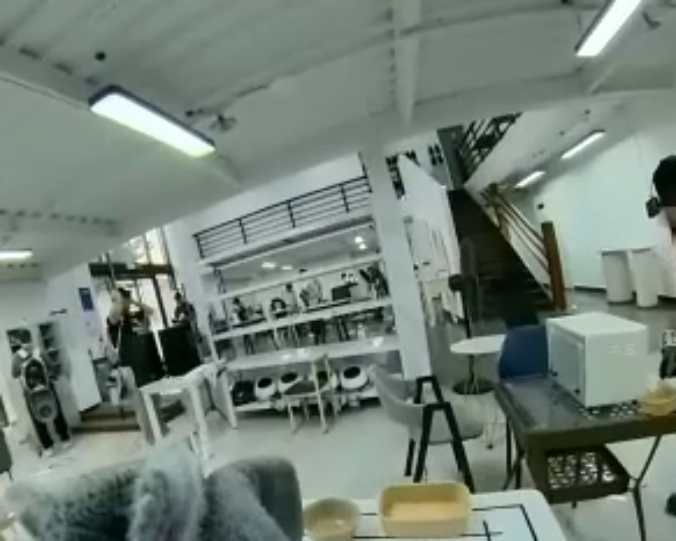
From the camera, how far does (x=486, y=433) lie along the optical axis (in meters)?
2.607

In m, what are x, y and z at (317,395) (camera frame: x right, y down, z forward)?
(-0.148, 1.121, 3.120)

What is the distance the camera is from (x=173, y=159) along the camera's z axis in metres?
3.454

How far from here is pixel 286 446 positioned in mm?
2843

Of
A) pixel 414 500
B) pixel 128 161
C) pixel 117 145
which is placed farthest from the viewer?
pixel 128 161

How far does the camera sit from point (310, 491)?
6.926 ft

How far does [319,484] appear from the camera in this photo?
7.156ft

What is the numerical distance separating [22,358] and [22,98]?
374.5 centimetres

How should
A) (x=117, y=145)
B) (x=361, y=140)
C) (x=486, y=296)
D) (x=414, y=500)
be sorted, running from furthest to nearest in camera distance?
(x=361, y=140) > (x=486, y=296) > (x=117, y=145) > (x=414, y=500)

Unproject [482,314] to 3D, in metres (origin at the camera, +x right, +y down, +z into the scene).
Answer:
(1.420, 0.382, 3.623)

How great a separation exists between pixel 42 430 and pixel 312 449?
3789 mm

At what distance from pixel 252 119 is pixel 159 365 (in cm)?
254.0

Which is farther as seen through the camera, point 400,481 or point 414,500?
point 400,481

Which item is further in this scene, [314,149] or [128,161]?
[314,149]

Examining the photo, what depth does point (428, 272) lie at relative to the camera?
6.947 m

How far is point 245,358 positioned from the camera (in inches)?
158.04

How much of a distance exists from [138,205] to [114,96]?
9.622 ft

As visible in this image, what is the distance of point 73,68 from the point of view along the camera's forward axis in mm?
1704

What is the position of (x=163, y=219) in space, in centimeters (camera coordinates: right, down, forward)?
(-223.5, -77.6, 438.2)

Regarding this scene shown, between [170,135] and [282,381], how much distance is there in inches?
103.93

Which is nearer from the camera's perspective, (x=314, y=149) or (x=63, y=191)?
(x=63, y=191)

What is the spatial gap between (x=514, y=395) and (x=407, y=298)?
2208 mm

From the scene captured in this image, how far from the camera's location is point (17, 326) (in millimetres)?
3770
